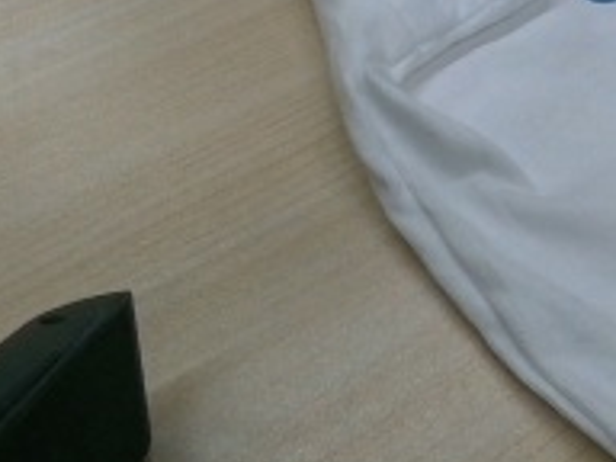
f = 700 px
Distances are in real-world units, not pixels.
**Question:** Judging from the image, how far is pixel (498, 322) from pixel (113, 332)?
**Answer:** ~5.7 cm

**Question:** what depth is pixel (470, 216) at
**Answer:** ~11.8 cm

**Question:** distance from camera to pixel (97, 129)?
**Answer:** ~13.8 cm

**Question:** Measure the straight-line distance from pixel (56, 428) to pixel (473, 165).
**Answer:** ~8.2 cm

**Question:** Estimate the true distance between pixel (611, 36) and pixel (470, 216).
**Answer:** ~5.5 cm

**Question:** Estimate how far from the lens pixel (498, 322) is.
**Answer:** ~10.5 cm

